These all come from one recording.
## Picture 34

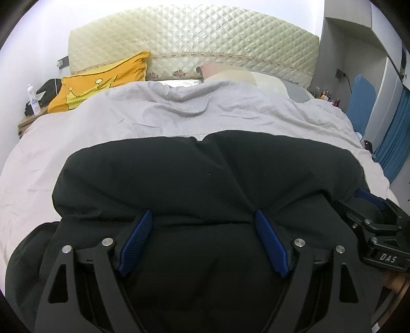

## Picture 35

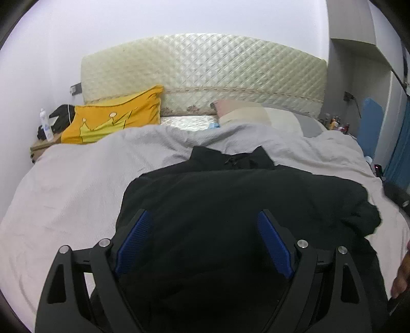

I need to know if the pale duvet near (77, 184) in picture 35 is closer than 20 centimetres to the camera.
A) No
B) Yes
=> A
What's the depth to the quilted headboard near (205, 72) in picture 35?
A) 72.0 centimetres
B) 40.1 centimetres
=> A
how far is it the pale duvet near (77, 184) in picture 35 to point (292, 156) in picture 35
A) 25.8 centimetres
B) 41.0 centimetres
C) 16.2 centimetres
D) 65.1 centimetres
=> D
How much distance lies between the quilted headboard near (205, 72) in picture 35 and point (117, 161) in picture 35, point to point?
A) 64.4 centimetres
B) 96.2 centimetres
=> A
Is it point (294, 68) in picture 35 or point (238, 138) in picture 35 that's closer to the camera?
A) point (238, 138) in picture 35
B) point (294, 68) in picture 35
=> A
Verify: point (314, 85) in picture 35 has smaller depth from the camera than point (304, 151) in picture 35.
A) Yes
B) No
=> B
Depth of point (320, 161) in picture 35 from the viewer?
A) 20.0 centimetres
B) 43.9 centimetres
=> B
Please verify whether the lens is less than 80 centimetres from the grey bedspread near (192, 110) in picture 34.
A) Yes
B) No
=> A
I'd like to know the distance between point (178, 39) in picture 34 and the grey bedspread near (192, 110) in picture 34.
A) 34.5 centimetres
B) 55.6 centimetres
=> B
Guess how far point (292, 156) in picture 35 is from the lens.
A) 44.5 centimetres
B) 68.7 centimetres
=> A
